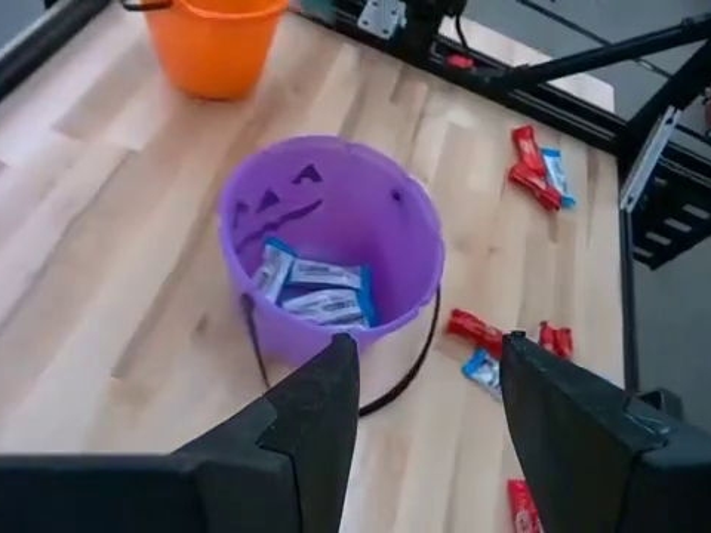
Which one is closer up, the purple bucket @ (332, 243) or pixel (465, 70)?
the purple bucket @ (332, 243)
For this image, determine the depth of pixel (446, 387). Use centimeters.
approx. 46.8 cm
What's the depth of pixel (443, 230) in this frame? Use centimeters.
approx. 56.4 cm
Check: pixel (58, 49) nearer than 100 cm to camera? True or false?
true
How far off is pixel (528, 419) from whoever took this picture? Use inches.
approx. 3.4 in
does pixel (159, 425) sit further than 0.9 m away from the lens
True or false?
false
